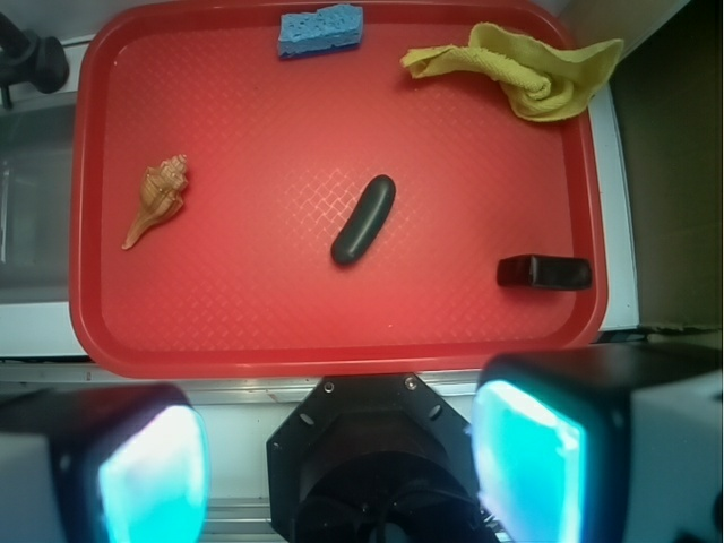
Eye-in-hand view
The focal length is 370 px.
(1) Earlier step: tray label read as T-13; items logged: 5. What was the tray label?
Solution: T-13
(2) How far back from the lens is the red tray located at (x=329, y=346) in mm?
Solution: Roughly 280 millimetres.
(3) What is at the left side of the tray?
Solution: A seashell
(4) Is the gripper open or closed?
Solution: The gripper is open.
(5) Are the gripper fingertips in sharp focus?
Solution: No, they're blurry.
(6) How far from the camera would you say the blue sponge located at (x=321, y=27) is in mm?
Solution: Roughly 279 millimetres.
